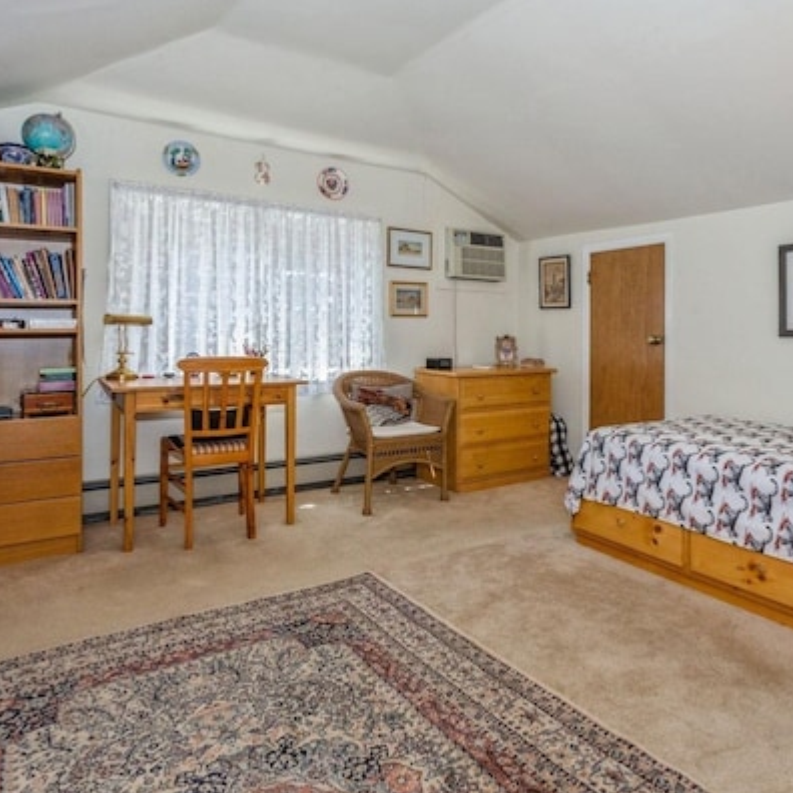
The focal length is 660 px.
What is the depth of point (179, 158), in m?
4.027
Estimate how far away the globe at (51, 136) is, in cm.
334.2
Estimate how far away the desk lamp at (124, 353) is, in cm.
376.2
